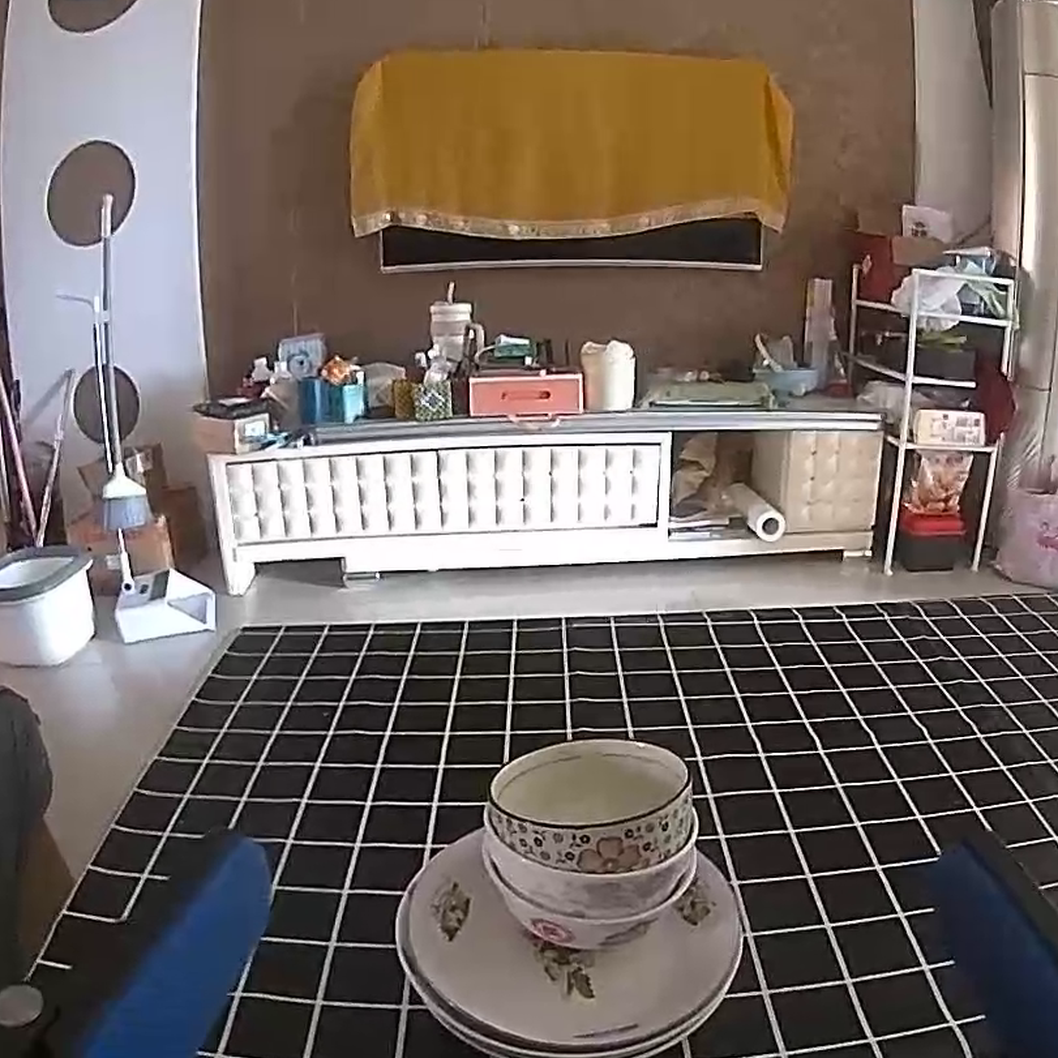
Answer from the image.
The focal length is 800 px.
(1) If the white bucket near (30, 599) and the cream bowl near (595, 805) were moved into a crowded drawer, which would need the larger clear patch, the cream bowl near (595, 805) or the white bucket near (30, 599)?
Solution: the white bucket
(2) Claim one says the cream bowl near (595, 805) is the smaller object; claim two says the white bucket near (30, 599) is the smaller object. Which is wrong, claim two or claim one?
Solution: claim two
